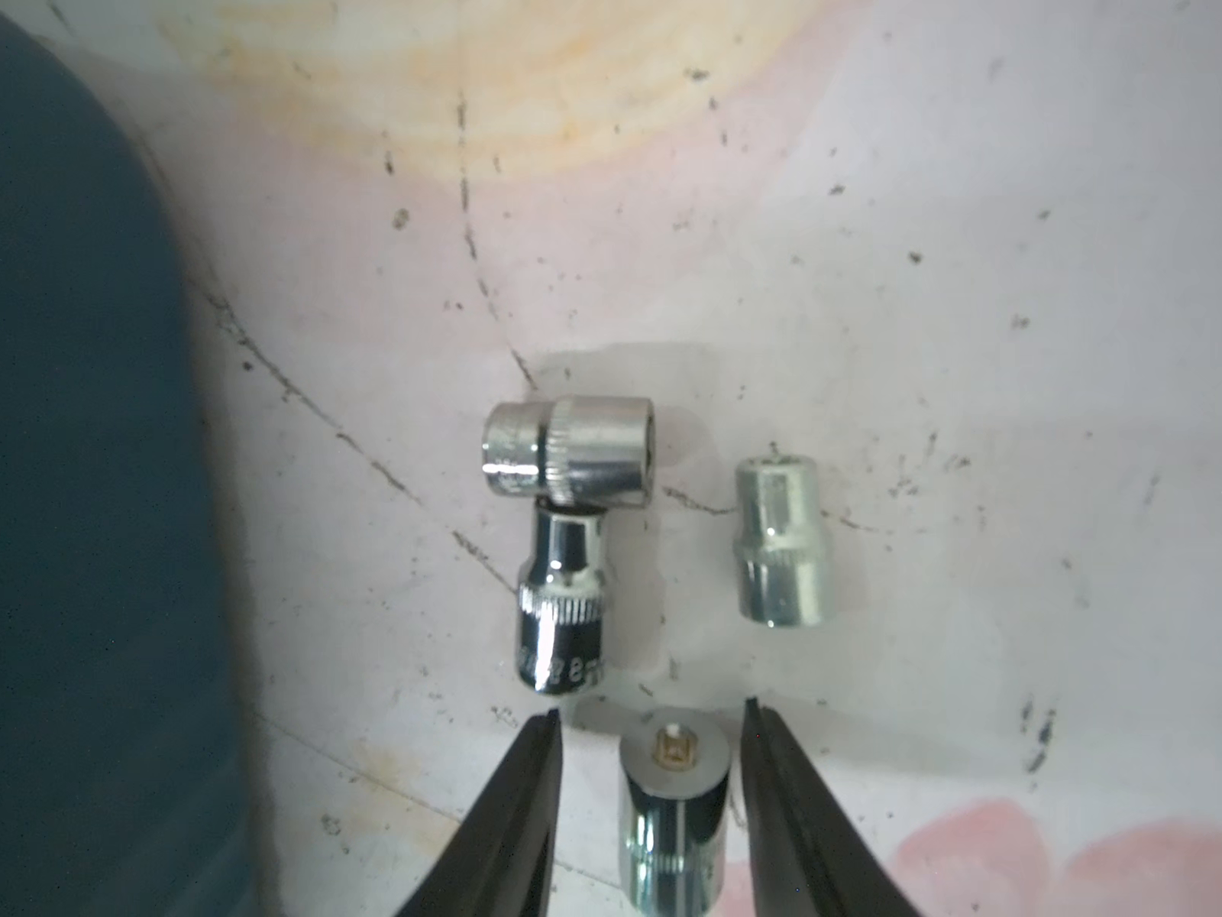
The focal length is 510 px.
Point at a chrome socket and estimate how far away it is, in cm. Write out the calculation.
Position in the image: (674, 811)
Edge pixels: (619, 813), (725, 813)
Size in pixels = 725 - 619 = 106 px
Actual size ≈ 1.8 cm
Distance = focal length * actual size / size in pixels = 510 * 1.8 / 106 = 8.7 cm
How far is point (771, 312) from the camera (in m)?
0.085
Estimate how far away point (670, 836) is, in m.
0.084
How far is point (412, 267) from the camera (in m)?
0.089
